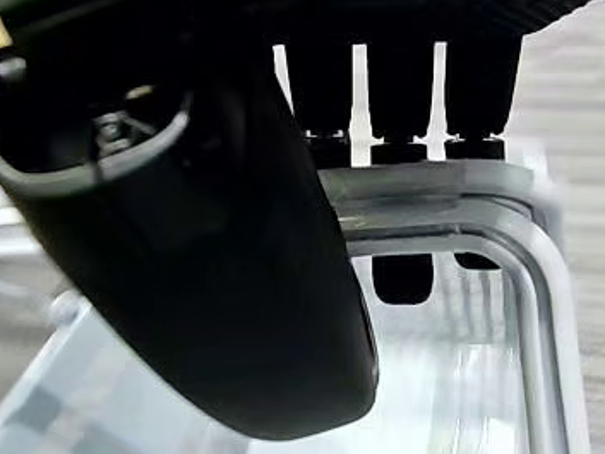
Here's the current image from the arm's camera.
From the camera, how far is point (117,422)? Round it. Point (117,422) has a depth from the camera of 31 cm.
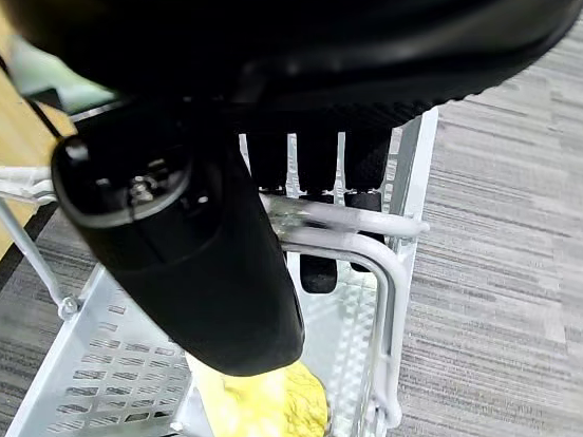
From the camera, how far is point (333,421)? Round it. Point (333,421) has a depth from the camera of 43 cm.
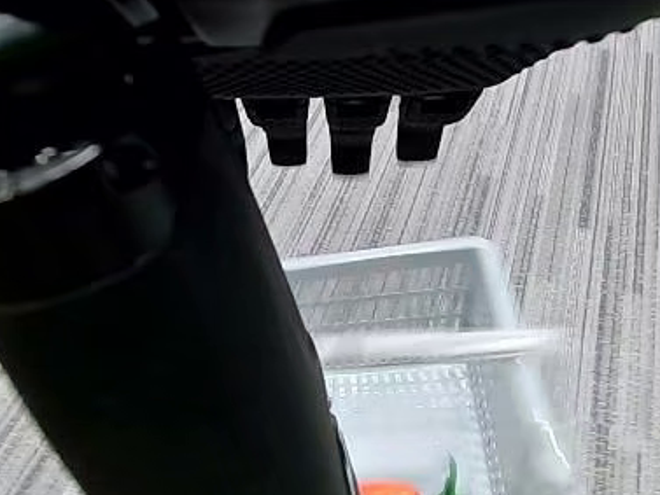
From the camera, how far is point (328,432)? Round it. Point (328,432) has a depth from the camera of 9 cm.
